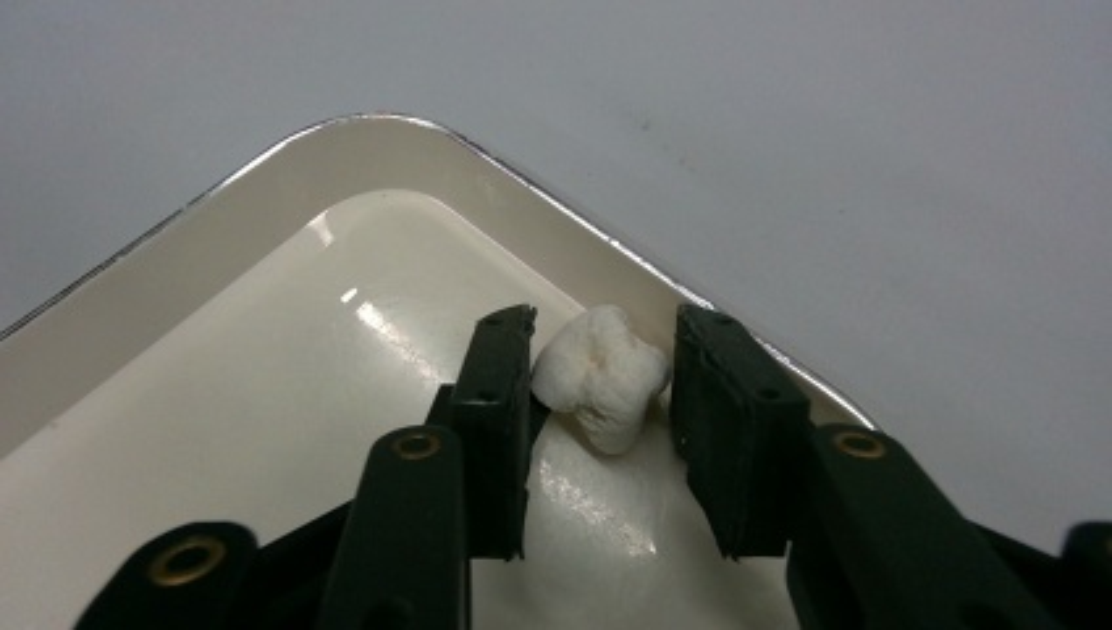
**Question:** Which way must the camera pan, left or right, for the tray at (213, 374) to arrive at the middle of the frame?
**Answer:** left

**Question:** To push the tray at (213, 374) off the nearer of the photo's left and right edges, which side of it do I poke, left or right?
**Answer:** right

